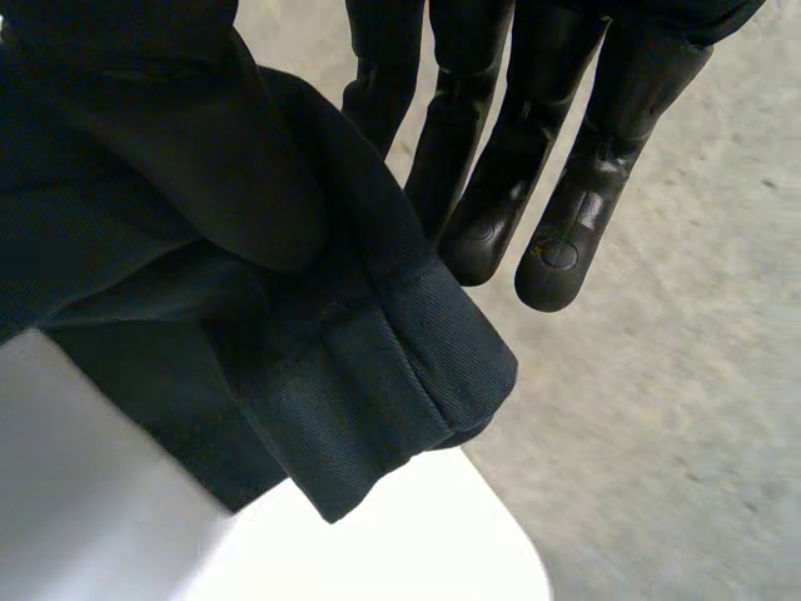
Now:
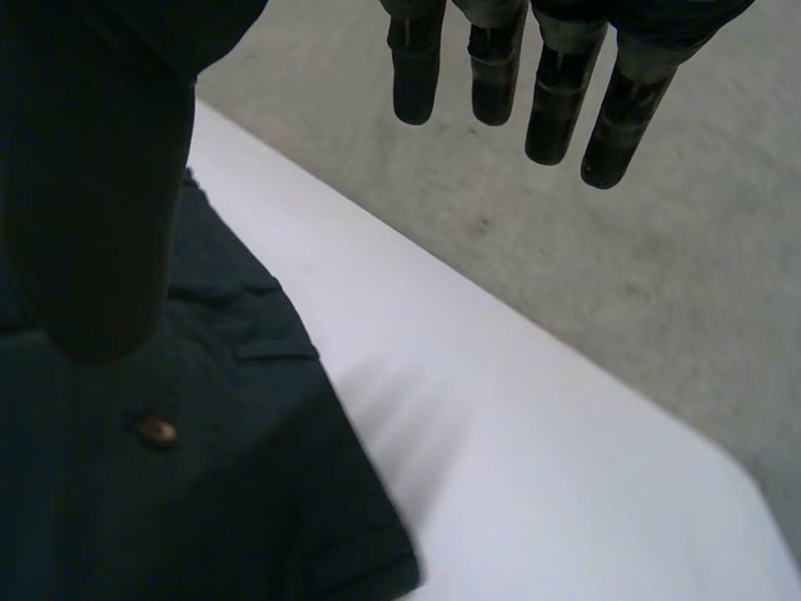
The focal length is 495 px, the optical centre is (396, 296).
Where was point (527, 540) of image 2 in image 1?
out of view
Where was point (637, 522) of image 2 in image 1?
out of view
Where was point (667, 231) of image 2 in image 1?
[557, 324]
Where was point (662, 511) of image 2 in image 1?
out of view
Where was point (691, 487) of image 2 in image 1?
out of view
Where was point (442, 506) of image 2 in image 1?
out of view
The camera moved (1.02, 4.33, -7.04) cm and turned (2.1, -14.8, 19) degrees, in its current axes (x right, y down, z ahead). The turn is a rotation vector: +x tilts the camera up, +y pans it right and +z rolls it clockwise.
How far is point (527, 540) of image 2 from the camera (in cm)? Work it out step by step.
Match in image 1: out of view, so can't triangulate
Depth by eye: about 37.0 cm
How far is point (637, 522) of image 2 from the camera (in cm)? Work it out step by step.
Match in image 1: out of view, so can't triangulate
Depth by eye: about 44.0 cm
